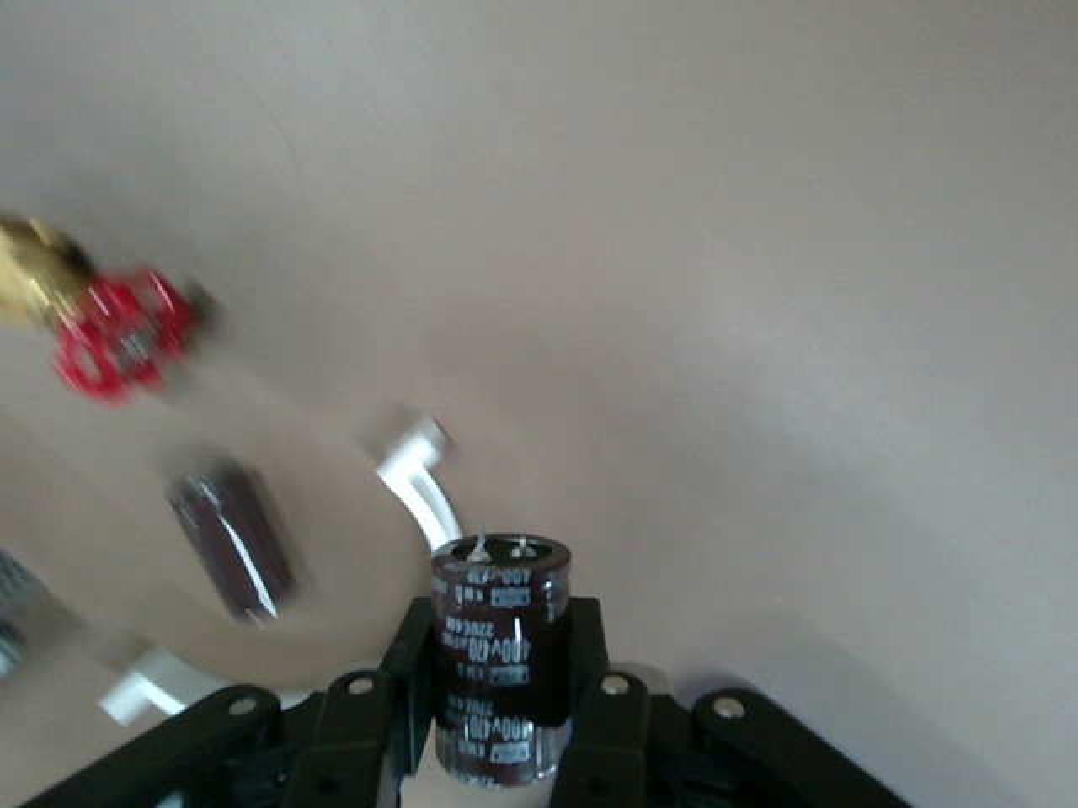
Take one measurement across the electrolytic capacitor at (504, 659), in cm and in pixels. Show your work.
Physical size ≈ 2.7 cm
Edge pixels: (438, 659), (568, 659)
Size in the image = 568 − 438 = 130 px
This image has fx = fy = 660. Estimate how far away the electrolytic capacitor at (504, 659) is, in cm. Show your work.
Depth = focal length × physical size / size in the image = 660 × 2.7 / 130 = 13.7 cm
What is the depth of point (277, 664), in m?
0.320
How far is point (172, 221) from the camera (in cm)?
25.2
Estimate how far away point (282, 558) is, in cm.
29.7
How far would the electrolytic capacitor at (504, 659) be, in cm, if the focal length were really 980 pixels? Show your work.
Depth = focal length × physical size / size in the image = 980 × 2.7 / 130 = 20.4 cm
